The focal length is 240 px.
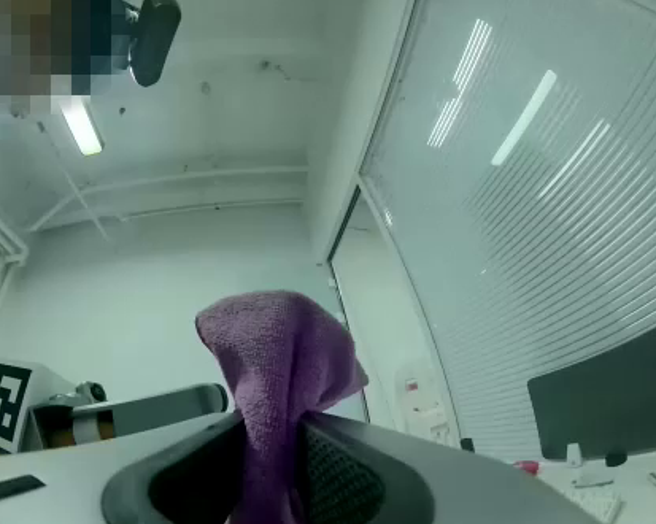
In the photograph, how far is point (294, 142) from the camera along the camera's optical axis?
2.60 metres

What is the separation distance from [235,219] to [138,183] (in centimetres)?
122.1

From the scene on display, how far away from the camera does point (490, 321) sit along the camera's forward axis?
2.556 ft

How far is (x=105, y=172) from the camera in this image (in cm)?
198.3

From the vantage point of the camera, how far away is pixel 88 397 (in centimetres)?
10.4

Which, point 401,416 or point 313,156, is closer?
point 401,416

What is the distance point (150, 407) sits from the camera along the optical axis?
4.11 inches

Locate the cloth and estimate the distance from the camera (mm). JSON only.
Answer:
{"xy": [273, 434], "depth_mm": 79}

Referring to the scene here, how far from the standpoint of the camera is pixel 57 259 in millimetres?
1755

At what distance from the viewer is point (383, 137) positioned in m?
1.35

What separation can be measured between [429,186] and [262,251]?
1767 mm

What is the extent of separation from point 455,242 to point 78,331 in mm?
2969

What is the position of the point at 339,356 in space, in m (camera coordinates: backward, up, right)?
(-0.112, -0.046, 0.007)

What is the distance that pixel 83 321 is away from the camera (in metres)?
1.50

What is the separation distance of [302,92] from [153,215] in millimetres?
2217

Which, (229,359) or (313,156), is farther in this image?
(313,156)

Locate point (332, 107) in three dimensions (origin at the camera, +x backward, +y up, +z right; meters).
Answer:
(-1.888, 1.291, 0.088)

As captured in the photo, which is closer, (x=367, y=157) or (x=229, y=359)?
(x=229, y=359)
